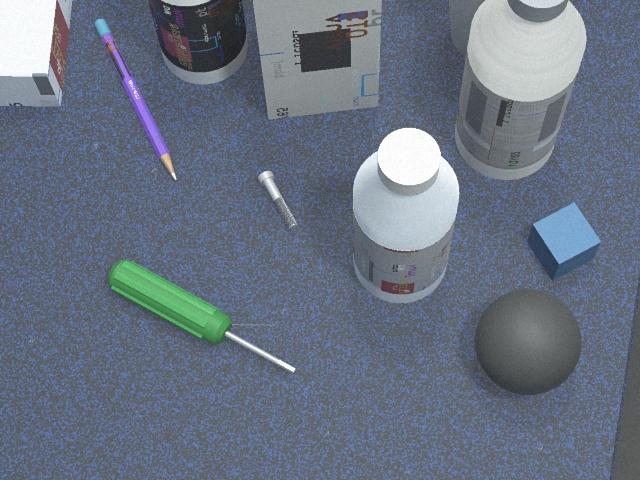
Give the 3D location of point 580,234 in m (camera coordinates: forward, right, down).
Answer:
(0.743, 0.144, -0.003)

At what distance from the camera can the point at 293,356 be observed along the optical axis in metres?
0.749

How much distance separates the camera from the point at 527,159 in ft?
2.500

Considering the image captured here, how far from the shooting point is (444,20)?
32.52 inches

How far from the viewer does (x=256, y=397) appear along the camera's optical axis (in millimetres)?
741

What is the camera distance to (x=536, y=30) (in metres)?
0.656

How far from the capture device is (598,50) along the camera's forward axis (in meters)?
0.816

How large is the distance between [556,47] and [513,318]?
0.141 m

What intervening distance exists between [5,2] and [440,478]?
37.4 centimetres

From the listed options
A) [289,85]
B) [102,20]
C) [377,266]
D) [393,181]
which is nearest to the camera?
[393,181]

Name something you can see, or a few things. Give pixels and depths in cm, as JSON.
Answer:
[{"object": "bottle", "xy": [403, 217], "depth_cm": 66.0}, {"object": "cube", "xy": [563, 241], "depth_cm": 74.1}]

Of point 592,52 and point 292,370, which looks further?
point 592,52

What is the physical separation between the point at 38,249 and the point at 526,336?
11.24 inches

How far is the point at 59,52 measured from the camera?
804 millimetres

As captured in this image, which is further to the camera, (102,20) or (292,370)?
(102,20)

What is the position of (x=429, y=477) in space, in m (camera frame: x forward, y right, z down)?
(0.722, 0.059, 0.128)

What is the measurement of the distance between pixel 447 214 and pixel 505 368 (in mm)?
90

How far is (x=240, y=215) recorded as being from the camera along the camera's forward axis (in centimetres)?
78.1
